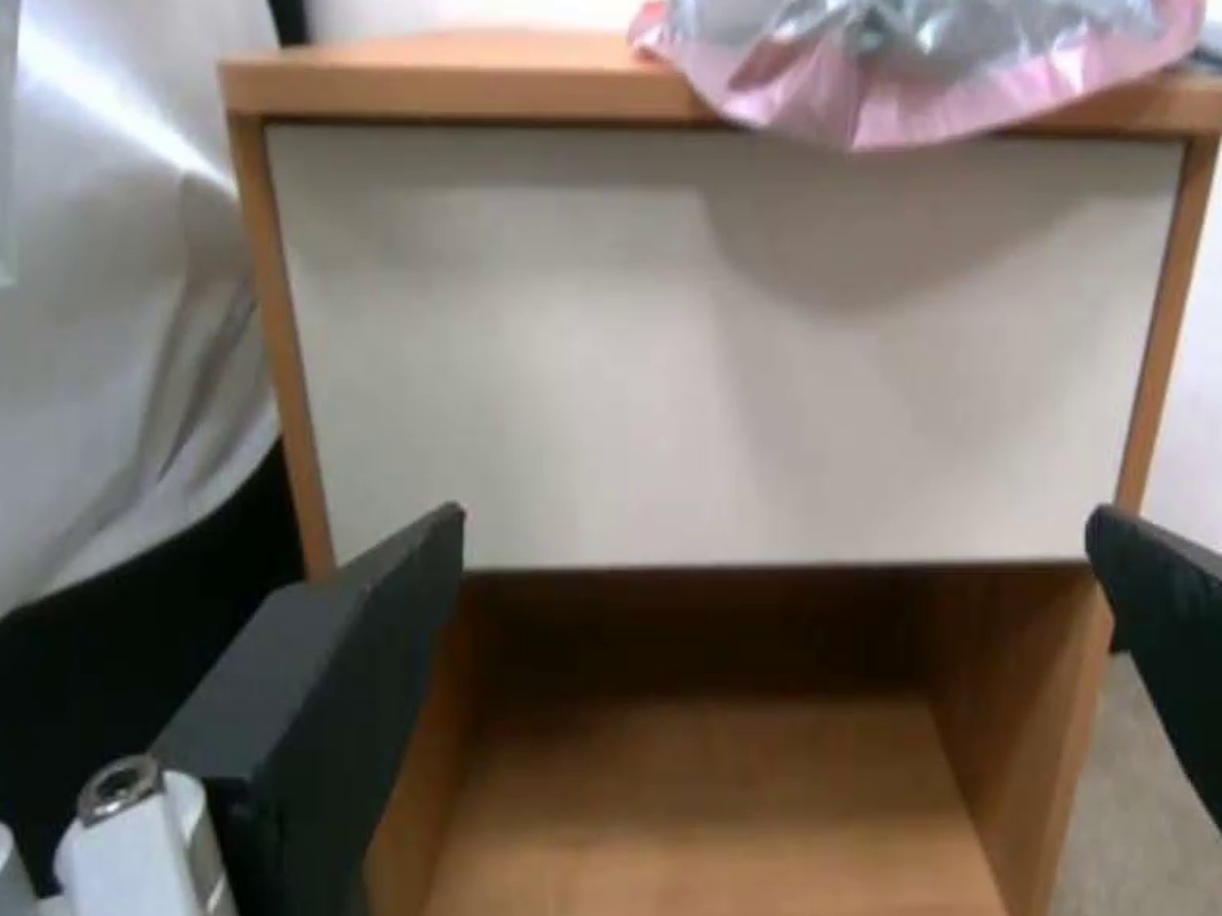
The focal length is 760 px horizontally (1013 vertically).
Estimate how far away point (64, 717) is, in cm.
29.7
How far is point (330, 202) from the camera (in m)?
0.288
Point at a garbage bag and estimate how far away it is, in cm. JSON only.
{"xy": [923, 28], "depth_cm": 23.7}
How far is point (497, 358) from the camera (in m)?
0.312
